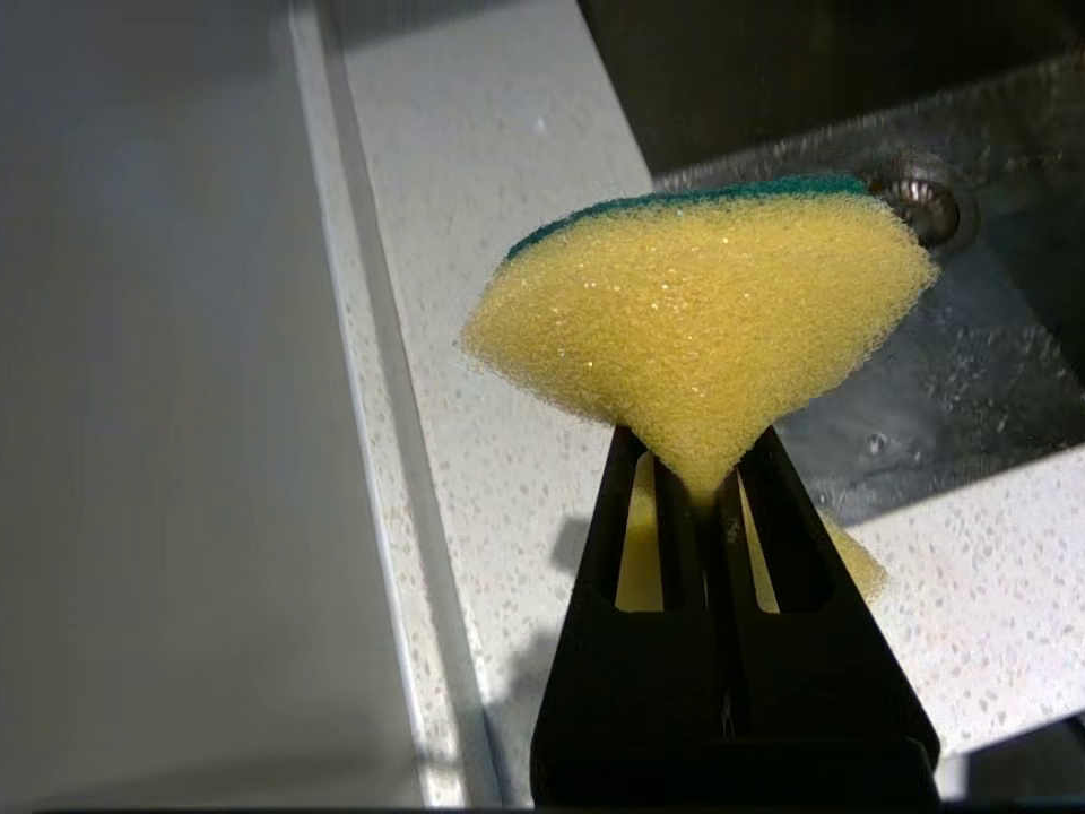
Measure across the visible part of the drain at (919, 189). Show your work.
Real span ≈ 10.3 cm
Opposite edges: (888, 157), (969, 241)
Span in pixels = √((969 - 888)² + (241 - 157)²) = 117 px
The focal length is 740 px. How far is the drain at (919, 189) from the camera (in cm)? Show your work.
Depth = focal length × real span / span in pixels = 740 × 10.3 / 117 = 65.1 cm
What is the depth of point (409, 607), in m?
0.273
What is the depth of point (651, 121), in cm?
58.2
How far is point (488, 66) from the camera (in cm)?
43.1
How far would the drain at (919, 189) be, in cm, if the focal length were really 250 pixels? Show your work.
Depth = focal length × real span / span in pixels = 250 × 10.3 / 117 = 22.0 cm
